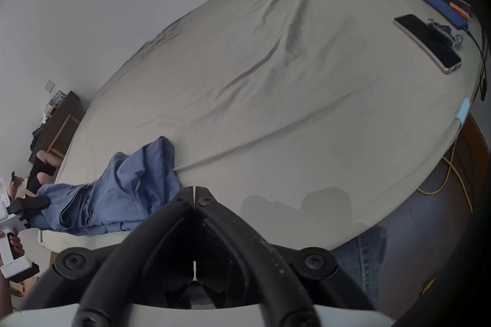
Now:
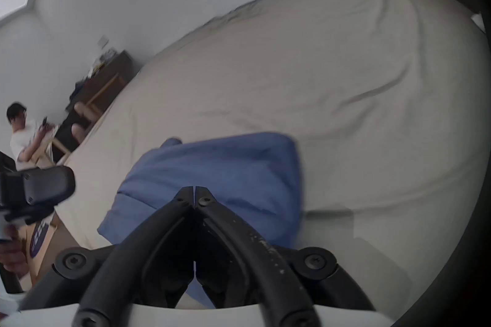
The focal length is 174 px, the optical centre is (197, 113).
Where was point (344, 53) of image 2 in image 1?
[231, 52]
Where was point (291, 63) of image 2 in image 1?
[193, 72]
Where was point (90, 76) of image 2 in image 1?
[44, 122]
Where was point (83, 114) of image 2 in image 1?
[46, 160]
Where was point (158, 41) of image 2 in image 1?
[100, 76]
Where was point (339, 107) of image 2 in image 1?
[220, 93]
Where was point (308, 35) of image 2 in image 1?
[209, 45]
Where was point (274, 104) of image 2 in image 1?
[180, 105]
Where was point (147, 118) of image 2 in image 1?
[101, 144]
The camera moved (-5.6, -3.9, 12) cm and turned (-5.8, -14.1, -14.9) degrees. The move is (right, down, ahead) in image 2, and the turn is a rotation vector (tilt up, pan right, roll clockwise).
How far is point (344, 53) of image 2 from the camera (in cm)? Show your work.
In image 1: (231, 52)
Lens distortion: too large to triangulate
Depth by eye ≈ 23.5 cm
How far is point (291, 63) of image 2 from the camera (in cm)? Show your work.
In image 1: (193, 72)
Lens distortion: too large to triangulate
Depth by eye ≈ 31.0 cm
